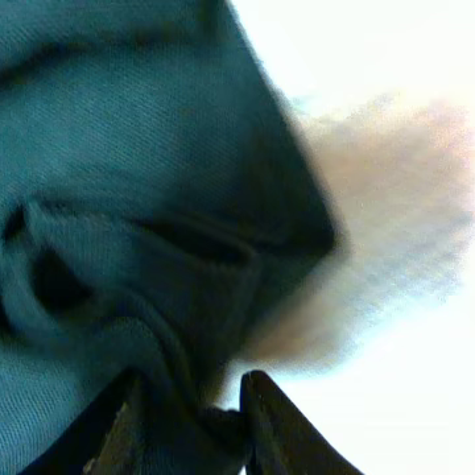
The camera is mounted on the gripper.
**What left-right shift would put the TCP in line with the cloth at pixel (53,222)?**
Left 3.5 cm.

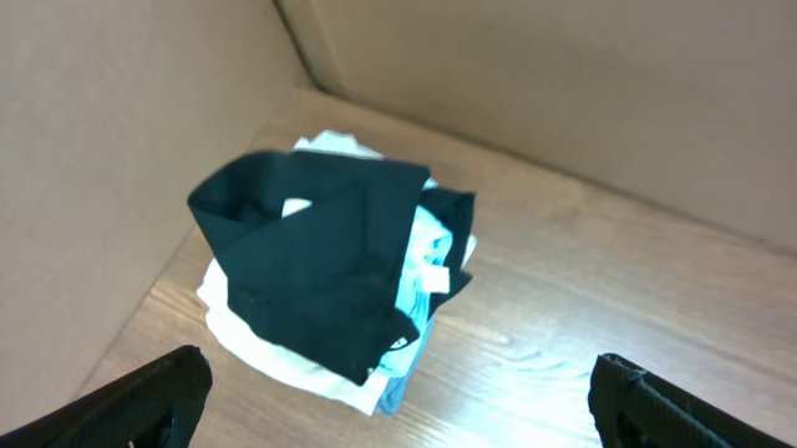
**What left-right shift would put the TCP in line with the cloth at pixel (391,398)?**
Left 0.9 cm.

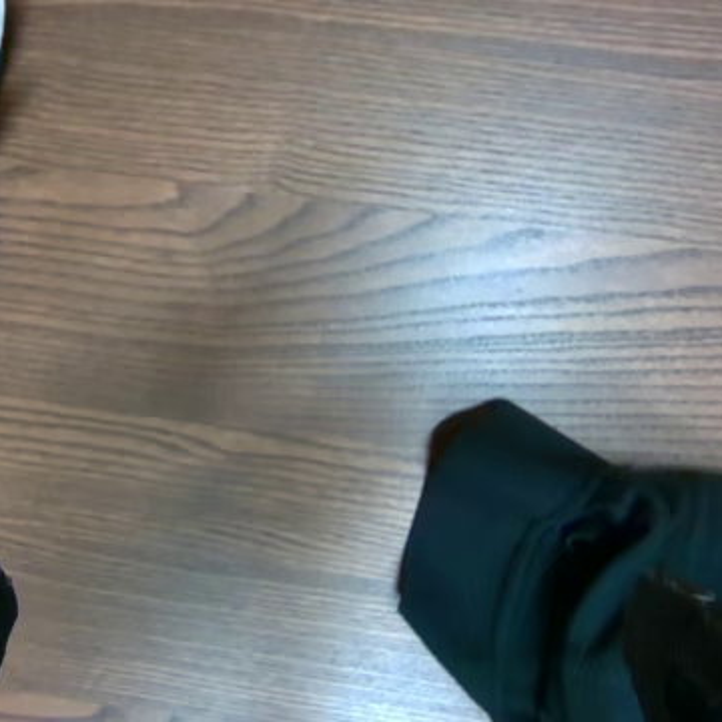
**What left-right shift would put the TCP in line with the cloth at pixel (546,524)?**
Right 10.9 cm.

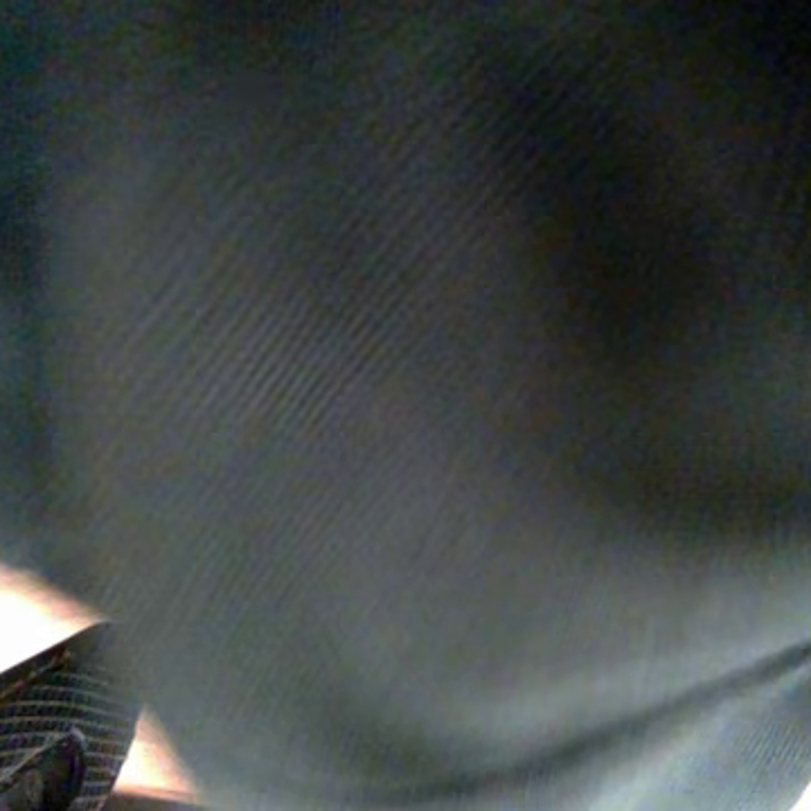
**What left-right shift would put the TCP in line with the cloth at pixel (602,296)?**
Right 1.2 cm.

